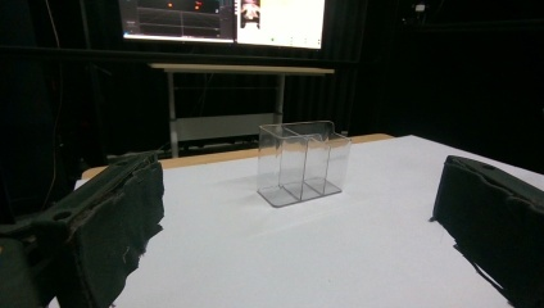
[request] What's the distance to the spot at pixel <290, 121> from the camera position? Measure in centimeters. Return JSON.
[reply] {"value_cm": 250}
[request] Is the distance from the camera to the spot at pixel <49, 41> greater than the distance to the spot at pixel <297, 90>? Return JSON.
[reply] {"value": false}
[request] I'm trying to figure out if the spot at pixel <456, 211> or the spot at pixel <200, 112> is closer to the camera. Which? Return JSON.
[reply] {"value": "spot at pixel <456, 211>"}
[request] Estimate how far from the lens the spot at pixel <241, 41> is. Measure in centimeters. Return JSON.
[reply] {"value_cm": 166}
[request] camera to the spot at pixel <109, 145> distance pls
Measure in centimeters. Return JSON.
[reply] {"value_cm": 199}
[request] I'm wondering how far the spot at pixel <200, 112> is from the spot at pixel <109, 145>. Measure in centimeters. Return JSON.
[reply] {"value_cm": 70}
